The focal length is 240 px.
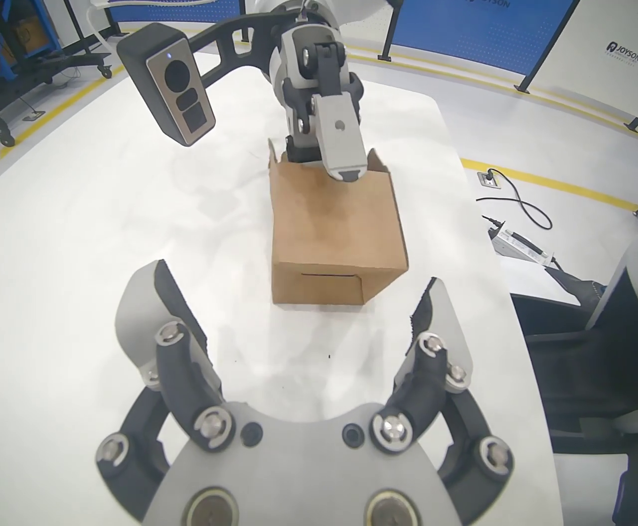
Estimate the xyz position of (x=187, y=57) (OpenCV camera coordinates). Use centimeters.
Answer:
(-7.1, -12.7, 13.6)

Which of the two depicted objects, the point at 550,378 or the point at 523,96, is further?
the point at 523,96

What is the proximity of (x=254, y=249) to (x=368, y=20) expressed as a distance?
311.6 cm

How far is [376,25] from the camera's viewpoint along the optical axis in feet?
7.10

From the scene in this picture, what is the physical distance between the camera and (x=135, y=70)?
0.13 meters

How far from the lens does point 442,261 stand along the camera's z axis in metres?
0.25

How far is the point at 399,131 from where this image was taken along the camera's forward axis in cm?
39.8

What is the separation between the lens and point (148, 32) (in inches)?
4.89

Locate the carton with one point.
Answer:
(335,239)

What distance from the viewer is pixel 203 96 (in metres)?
0.16

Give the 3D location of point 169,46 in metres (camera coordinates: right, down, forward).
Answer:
(-0.076, -0.124, 0.124)

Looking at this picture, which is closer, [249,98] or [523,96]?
[249,98]

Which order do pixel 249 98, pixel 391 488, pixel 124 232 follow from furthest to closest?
pixel 249 98
pixel 124 232
pixel 391 488

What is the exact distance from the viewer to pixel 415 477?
0.05 m

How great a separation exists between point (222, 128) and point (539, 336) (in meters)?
0.76

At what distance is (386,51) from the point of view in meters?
2.28

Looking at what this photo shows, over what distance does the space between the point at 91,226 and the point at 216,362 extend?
0.624 ft

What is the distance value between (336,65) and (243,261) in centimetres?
16.1
